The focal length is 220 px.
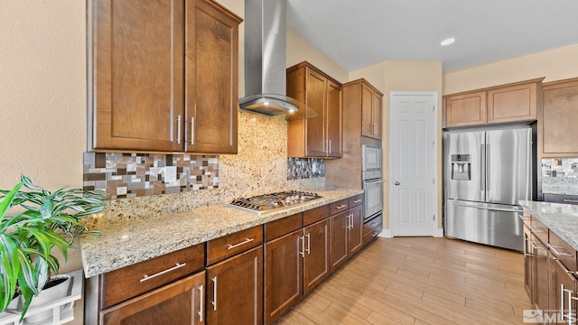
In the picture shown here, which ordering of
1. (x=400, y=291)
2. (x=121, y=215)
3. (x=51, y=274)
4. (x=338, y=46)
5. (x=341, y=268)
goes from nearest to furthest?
(x=51, y=274)
(x=121, y=215)
(x=400, y=291)
(x=341, y=268)
(x=338, y=46)

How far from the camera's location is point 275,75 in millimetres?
2066

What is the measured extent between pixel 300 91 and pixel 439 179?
2.88 metres

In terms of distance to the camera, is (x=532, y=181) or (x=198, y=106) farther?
(x=532, y=181)

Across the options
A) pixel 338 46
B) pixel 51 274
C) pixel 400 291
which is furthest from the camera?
pixel 338 46

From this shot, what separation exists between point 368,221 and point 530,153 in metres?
2.38

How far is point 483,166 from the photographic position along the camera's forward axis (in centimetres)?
329

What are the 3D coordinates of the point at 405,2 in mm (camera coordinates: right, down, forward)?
(1208, -1669, 2297)

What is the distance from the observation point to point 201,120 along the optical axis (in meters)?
1.47

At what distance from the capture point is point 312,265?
205 centimetres

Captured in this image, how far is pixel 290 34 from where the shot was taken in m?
2.78

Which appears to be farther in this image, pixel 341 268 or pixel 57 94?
pixel 341 268

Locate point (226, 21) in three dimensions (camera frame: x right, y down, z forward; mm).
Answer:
(-458, -1031, 1610)

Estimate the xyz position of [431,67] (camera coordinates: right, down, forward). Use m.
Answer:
(2.37, -1.59, 3.68)

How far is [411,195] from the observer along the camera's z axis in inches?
144

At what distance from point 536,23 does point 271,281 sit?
4114 millimetres

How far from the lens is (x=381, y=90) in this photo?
3.75m

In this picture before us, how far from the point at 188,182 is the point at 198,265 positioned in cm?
74

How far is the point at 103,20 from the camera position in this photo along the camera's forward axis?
1082 millimetres

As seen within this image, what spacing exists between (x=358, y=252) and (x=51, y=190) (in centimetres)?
308

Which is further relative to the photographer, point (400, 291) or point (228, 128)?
point (400, 291)

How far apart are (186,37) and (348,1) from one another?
1.78m

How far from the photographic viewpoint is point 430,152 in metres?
3.65
